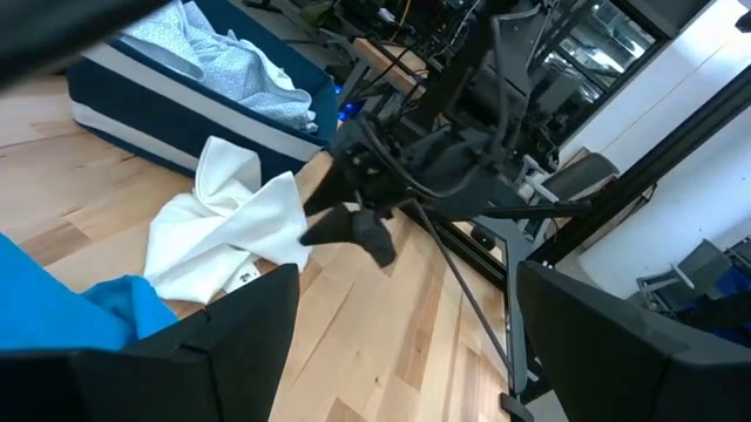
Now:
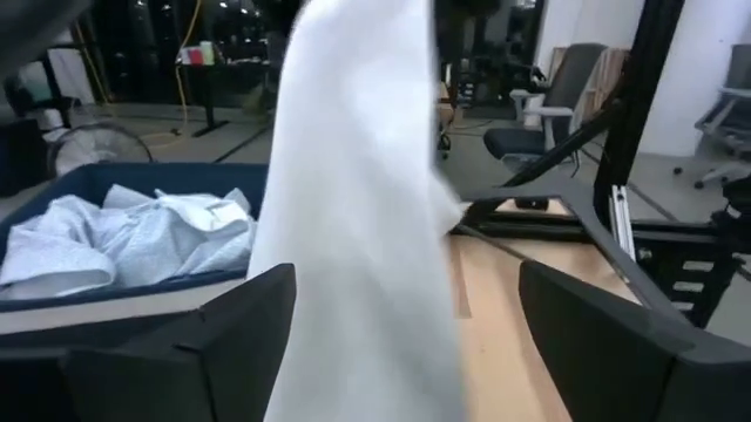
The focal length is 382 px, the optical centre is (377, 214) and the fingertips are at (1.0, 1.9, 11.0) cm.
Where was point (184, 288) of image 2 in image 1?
[246, 116]
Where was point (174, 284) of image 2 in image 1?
[241, 108]
